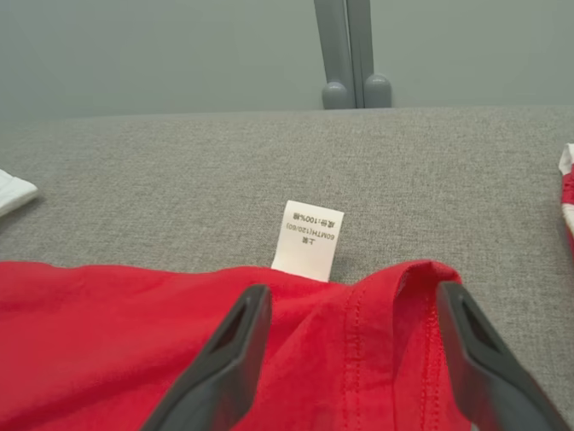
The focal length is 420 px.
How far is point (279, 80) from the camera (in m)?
0.56
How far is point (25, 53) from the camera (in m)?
0.60
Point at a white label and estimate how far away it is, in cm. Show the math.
Position in the image: (307, 241)
Endpoints: (299, 275), (316, 206)
Span in pixels = sqrt((316 - 299)**2 + (275 - 206)**2) = 71 px
Real span ~ 2.9 cm
Distance = focal length * real span / span in pixels = 420 * 2.9 / 71 = 17.2 cm
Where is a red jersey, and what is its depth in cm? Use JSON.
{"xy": [49, 358], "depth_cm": 16.6}
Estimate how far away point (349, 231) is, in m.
0.21
